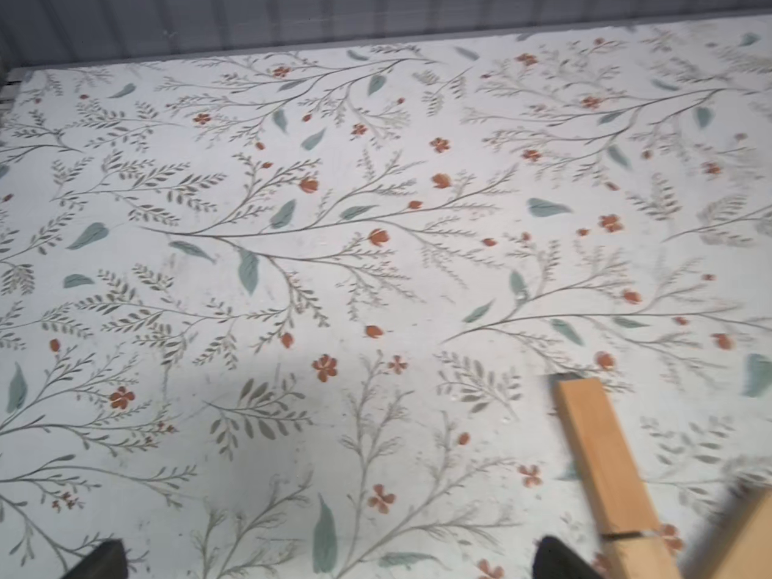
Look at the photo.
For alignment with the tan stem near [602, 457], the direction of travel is right.
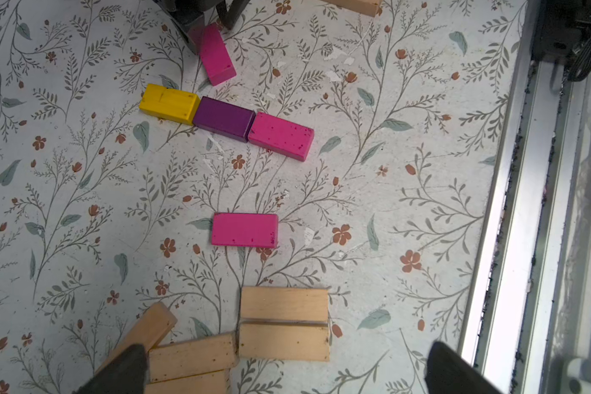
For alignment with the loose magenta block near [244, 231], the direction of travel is left.
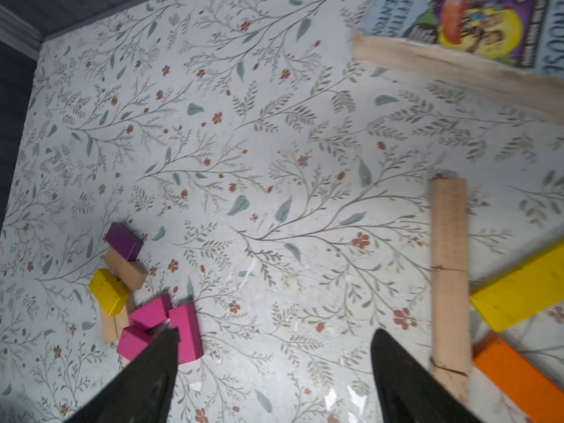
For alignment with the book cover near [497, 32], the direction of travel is right.
